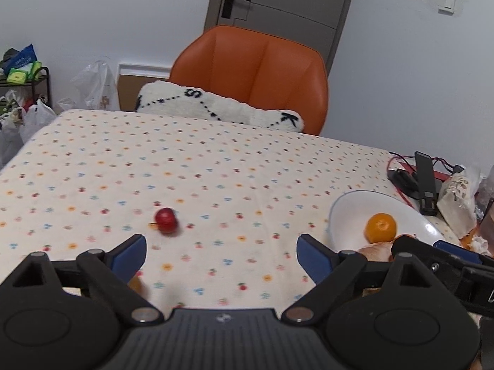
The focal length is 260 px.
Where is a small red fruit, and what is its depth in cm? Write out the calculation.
Location: (166, 220)
Edge pixels: (161, 208), (170, 235)
Apparent size = sqrt((170 - 161)**2 + (235 - 208)**2) = 28 px
Actual size ~ 2.6 cm
Distance = focal length * actual size / apparent size = 260 * 2.6 / 28 = 24.1 cm
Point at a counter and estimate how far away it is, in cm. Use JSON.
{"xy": [226, 165], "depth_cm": 35.7}
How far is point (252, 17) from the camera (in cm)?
138.0
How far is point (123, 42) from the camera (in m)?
1.384
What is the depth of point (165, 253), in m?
0.224
